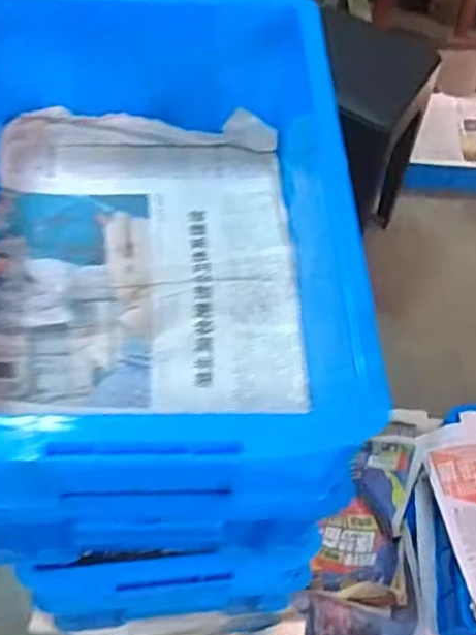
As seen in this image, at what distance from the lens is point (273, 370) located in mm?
450

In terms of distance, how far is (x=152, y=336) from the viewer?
1.491ft

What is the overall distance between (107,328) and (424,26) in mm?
2020

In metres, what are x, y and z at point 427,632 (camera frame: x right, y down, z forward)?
(0.278, 0.456, 0.925)

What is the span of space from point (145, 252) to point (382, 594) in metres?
0.719

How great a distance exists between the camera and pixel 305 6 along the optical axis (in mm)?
504

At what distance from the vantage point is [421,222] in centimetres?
188.6

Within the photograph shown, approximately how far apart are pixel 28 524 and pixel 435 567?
0.760 m

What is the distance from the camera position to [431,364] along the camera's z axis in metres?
1.814

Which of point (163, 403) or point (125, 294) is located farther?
point (125, 294)

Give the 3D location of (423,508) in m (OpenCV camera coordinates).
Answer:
(0.293, 0.302, 1.036)

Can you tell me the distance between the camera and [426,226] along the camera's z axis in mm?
1882

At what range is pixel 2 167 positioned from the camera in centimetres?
52.0

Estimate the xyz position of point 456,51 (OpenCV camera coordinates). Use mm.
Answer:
(633, -753, 2165)

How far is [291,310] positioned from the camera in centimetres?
47.5

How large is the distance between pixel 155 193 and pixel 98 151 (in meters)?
0.059

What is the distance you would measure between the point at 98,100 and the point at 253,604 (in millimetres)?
486

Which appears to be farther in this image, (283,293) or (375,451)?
(375,451)

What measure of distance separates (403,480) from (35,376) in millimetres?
799

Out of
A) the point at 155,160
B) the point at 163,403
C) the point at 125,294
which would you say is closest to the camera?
the point at 163,403

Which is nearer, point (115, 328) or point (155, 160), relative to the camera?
point (115, 328)

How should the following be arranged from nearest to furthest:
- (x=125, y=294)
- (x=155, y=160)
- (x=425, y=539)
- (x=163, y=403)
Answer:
1. (x=163, y=403)
2. (x=125, y=294)
3. (x=155, y=160)
4. (x=425, y=539)

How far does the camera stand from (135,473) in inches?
14.43
